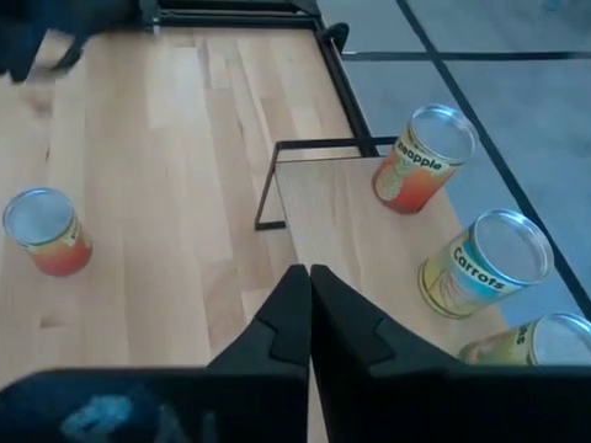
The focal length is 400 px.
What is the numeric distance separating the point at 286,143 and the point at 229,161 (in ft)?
0.702

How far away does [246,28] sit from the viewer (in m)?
0.779

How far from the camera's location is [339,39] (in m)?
0.806

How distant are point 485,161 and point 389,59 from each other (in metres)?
0.756

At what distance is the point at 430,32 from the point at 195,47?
210.2 cm

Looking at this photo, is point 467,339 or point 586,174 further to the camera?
point 586,174

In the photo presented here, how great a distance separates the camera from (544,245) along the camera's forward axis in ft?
1.115

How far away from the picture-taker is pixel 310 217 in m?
0.419

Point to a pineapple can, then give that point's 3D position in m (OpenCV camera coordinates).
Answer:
(420, 158), at (0.116, -0.059, 0.380)

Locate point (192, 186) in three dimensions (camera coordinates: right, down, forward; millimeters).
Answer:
(-151, -51, 577)

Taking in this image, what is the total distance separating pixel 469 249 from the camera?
33.5 centimetres

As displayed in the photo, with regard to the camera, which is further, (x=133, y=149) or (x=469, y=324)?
(x=133, y=149)

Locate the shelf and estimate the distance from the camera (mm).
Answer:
(340, 209), 433 mm

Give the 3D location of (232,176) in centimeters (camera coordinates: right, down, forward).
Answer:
(-9.6, -6.8, 60.1)

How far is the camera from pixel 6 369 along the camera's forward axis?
0.412 m

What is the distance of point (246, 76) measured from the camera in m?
0.713

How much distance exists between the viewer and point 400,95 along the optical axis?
2064mm

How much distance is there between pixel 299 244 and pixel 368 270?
2.89 inches

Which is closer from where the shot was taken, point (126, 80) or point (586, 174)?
point (126, 80)
